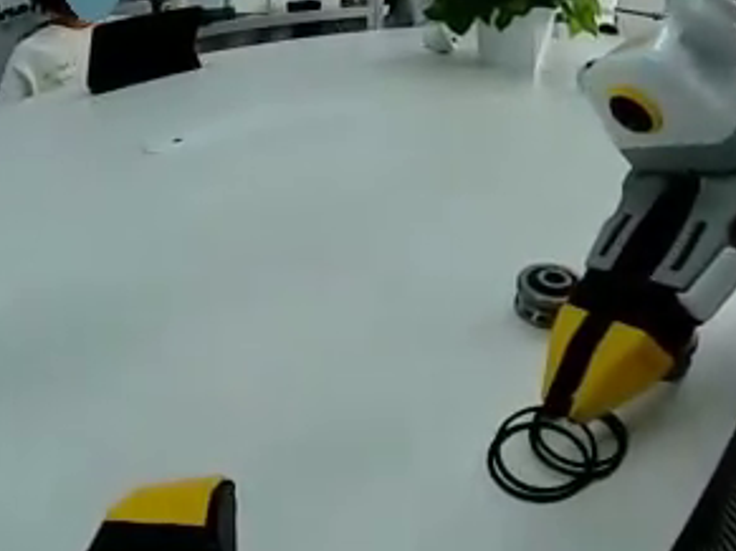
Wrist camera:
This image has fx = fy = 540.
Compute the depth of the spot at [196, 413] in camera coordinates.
The depth is 247mm.

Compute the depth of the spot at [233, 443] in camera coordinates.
The depth is 231mm.

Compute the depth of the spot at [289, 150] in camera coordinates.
The depth is 544mm.

